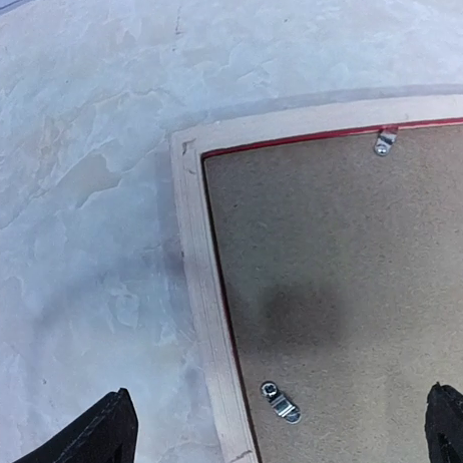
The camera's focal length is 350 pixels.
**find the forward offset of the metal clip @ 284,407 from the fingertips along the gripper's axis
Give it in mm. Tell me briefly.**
41 mm from the fingertips.

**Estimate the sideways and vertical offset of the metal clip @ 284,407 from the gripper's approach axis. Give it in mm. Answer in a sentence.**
It's 4 mm right and 52 mm down in the gripper's frame.

